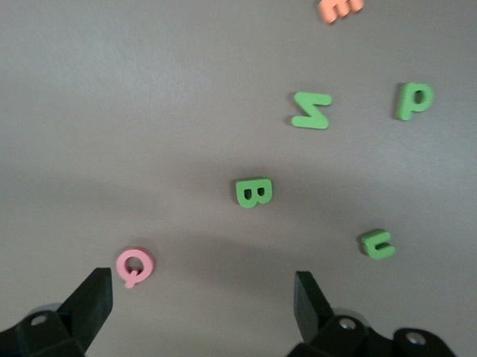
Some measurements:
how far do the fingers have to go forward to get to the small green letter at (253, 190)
11.6 cm.
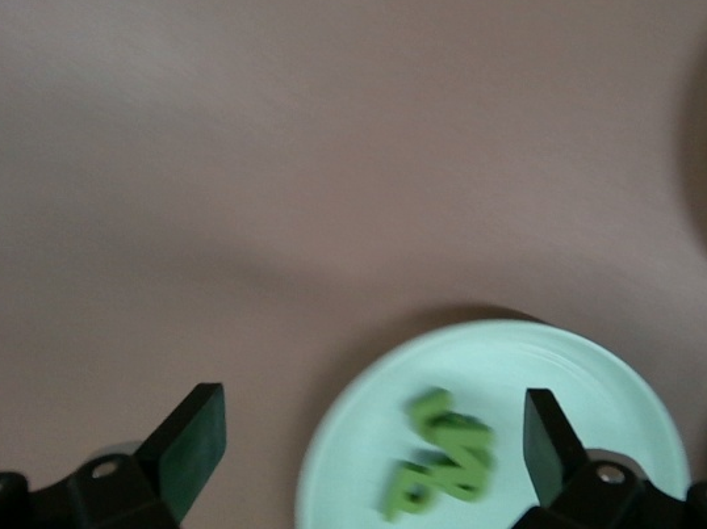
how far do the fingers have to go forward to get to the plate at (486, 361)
10.4 cm.
